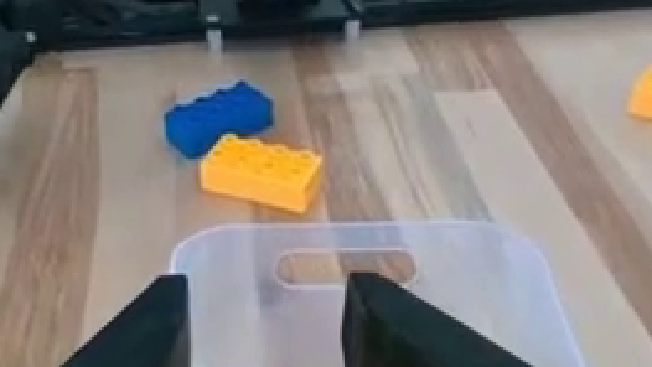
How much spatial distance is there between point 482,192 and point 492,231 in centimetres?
15.8

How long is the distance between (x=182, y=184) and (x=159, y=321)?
15.76 inches

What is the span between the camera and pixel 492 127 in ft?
1.759

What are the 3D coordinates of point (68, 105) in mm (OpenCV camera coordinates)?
(-184, -56, 551)

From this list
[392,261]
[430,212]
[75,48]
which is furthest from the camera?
[75,48]

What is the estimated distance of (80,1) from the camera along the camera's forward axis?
0.605 metres

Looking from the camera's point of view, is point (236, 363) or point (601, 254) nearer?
point (236, 363)

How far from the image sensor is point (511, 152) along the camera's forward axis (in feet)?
1.682

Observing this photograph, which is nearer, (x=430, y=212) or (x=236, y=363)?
(x=236, y=363)

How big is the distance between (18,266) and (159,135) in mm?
143

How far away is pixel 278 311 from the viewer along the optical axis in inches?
15.22

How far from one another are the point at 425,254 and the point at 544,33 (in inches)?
14.01

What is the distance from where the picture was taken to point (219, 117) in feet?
1.661

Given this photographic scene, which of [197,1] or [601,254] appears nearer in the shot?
[601,254]

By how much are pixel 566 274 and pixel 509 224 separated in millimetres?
44

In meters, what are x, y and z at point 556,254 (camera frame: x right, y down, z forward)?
(0.115, 0.036, 0.436)

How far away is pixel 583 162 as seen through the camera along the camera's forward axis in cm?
50.4

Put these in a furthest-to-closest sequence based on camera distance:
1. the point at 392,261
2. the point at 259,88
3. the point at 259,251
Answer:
the point at 259,88 → the point at 392,261 → the point at 259,251

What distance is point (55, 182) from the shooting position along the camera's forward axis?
0.480 m

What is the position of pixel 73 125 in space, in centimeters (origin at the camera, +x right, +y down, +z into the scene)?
(-17.3, -4.0, 53.0)

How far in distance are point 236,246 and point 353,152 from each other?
189 millimetres

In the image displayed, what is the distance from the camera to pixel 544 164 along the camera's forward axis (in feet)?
1.652

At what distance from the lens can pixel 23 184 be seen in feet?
1.563
